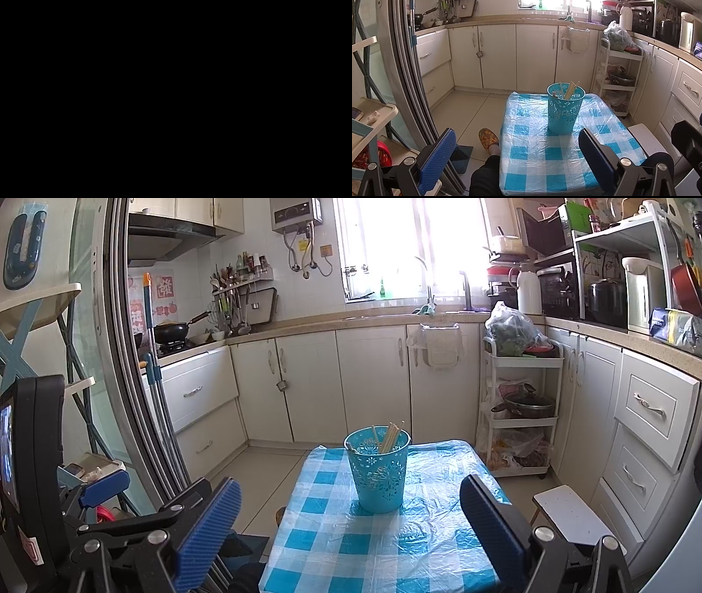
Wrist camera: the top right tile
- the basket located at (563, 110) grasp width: 11.2 centimeters
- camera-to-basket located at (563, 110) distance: 47.3 centimeters
